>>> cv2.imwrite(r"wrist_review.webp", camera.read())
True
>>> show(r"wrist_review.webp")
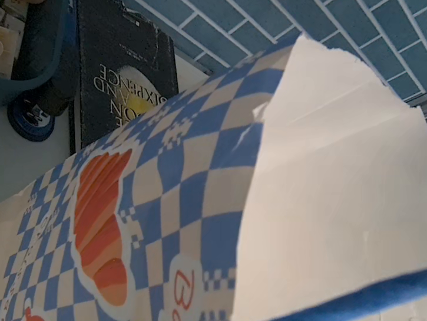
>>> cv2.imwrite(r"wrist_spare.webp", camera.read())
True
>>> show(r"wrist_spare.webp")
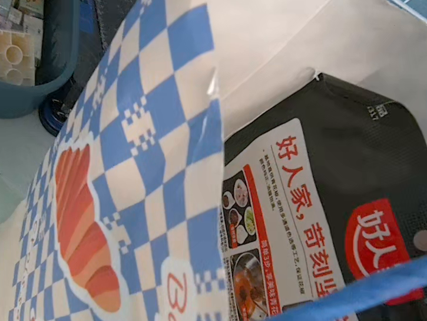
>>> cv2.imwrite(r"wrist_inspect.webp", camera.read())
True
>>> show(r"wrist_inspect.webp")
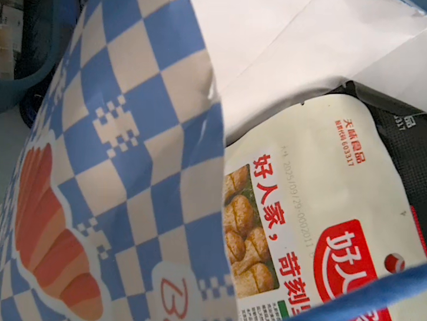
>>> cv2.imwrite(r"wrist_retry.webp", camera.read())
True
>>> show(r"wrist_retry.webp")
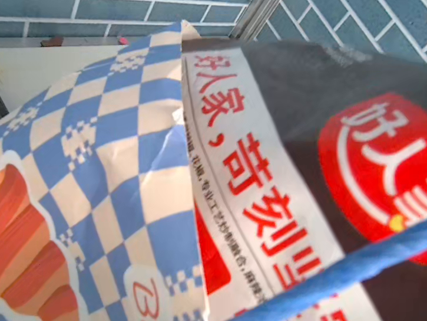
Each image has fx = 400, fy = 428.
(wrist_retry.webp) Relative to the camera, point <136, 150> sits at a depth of four inches.
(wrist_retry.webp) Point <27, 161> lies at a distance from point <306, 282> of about four inches.
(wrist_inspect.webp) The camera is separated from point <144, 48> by three inches.
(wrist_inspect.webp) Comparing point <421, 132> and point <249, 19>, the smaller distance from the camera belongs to point <249, 19>.
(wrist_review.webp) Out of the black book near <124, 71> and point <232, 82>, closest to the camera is point <232, 82>.
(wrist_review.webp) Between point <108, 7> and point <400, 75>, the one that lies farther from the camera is point <400, 75>.
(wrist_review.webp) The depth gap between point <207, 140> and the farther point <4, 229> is five inches.
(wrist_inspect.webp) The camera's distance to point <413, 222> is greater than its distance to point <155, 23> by four inches.
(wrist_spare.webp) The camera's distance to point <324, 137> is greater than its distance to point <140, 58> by four inches.
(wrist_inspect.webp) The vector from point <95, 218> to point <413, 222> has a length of six inches.
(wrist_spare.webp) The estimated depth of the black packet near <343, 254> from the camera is eight inches.
